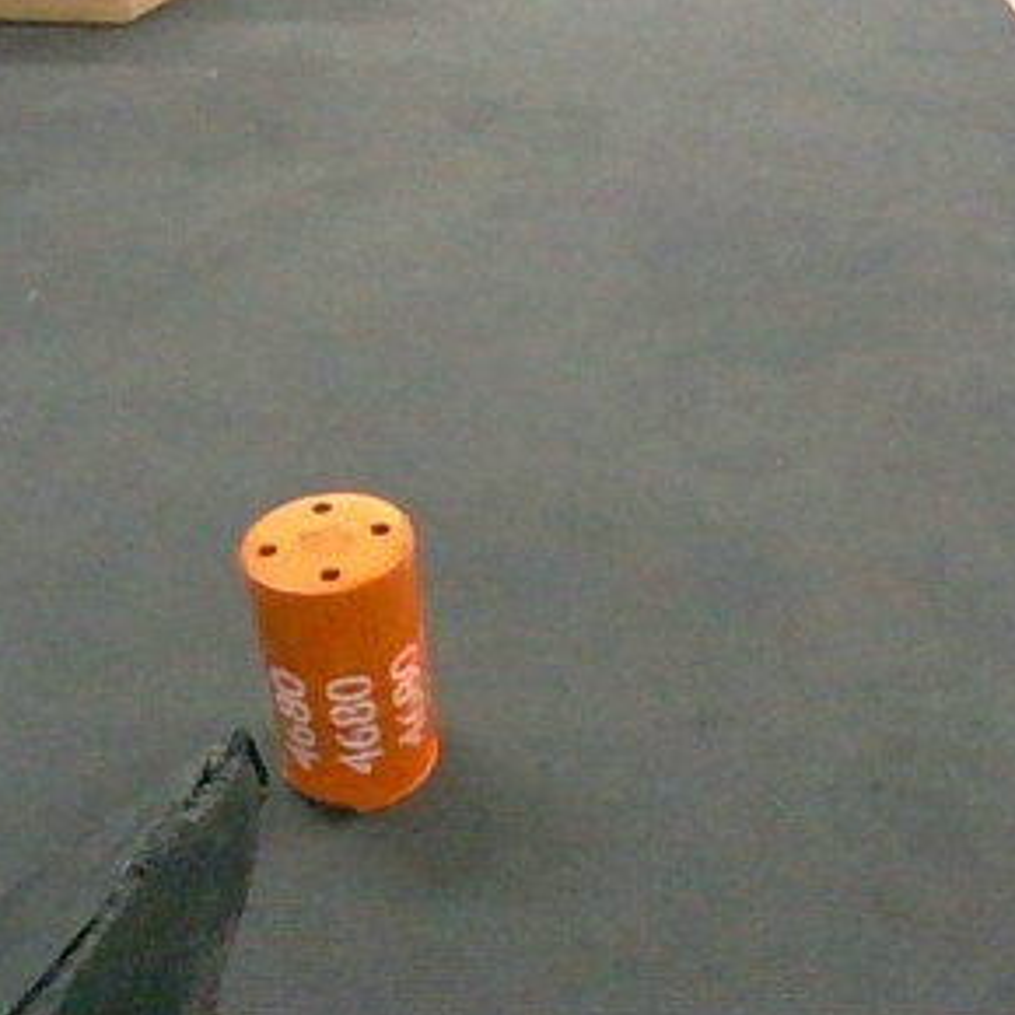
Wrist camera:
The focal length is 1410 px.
| lens-to-orange cap distance (cm) | 36 |
| length of the orange cap (cm) | 9 |
| the orange cap width across (cm) | 4 |
